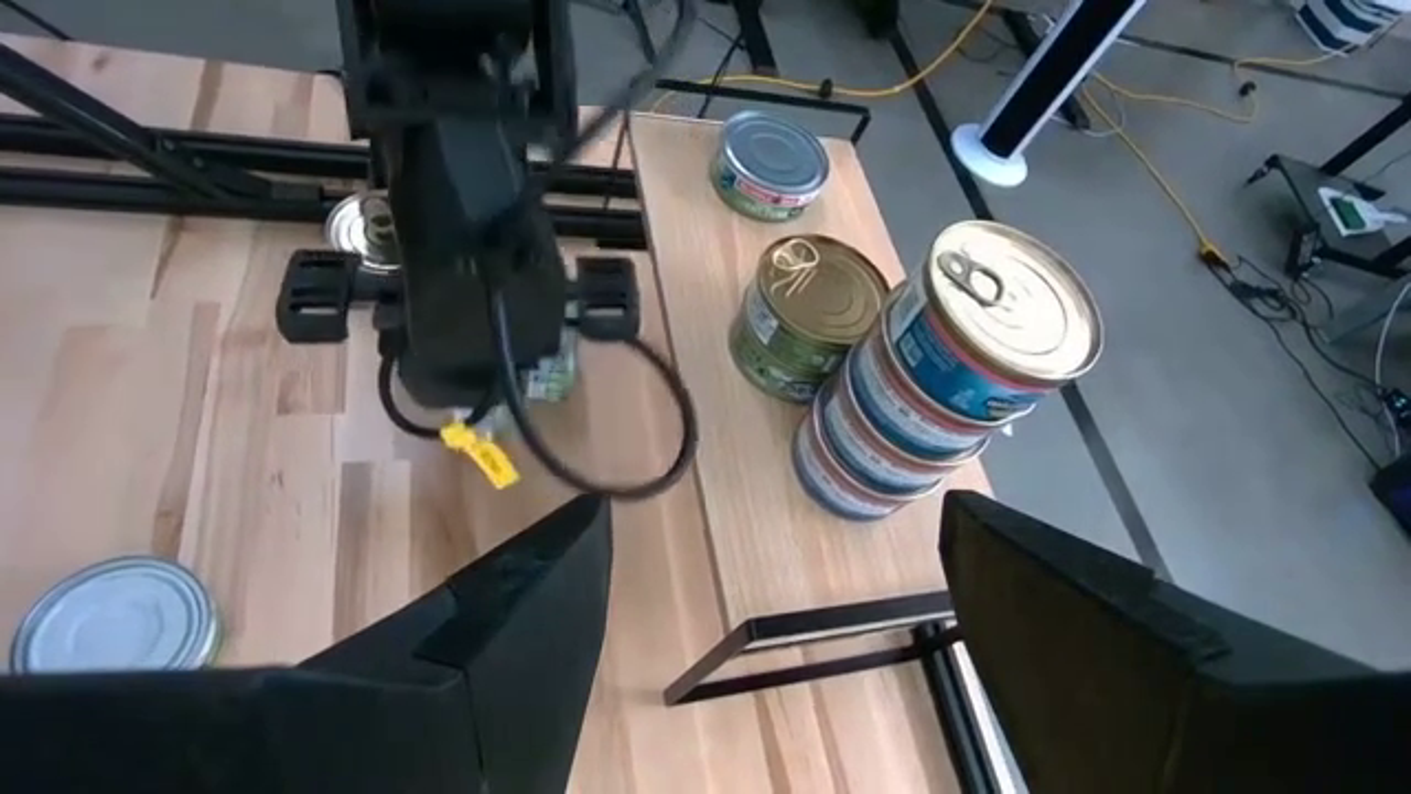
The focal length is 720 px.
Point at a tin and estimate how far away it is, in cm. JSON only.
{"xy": [993, 316], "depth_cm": 30.6}
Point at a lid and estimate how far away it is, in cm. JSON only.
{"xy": [124, 618], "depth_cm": 39.9}
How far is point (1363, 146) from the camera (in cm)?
292.7
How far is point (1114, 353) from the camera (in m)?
2.194
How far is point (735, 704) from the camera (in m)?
0.491
